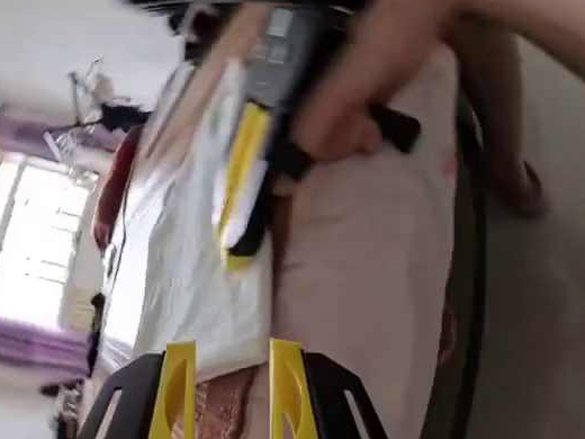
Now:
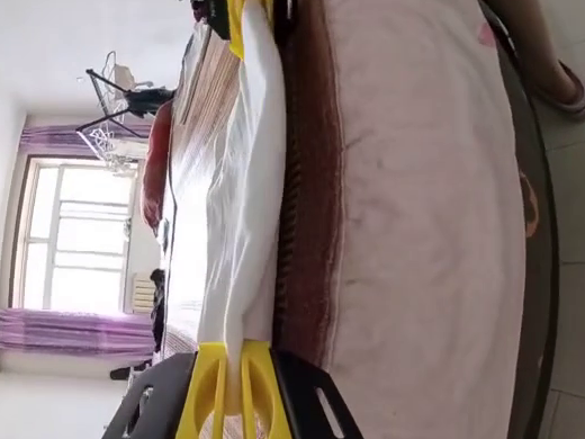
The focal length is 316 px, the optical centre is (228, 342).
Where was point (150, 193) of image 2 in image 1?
[103, 215]
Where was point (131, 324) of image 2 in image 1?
[66, 340]
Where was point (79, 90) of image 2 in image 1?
[57, 90]
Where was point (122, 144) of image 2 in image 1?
[86, 154]
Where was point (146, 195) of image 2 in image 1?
[99, 216]
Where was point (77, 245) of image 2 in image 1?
[23, 250]
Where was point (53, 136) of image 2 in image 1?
[21, 132]
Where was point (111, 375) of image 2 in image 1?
[41, 390]
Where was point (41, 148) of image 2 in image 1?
[6, 140]
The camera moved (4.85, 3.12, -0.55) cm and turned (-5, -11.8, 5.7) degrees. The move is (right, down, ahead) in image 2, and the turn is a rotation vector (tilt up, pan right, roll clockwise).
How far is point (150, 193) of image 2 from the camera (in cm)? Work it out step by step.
Same point in image 1: (103, 215)
Lens distortion: too large to triangulate
Estimated depth ≈ 199.8 cm
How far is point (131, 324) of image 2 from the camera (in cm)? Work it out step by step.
Same point in image 1: (66, 340)
Lens distortion: too large to triangulate
Estimated depth ≈ 523.6 cm
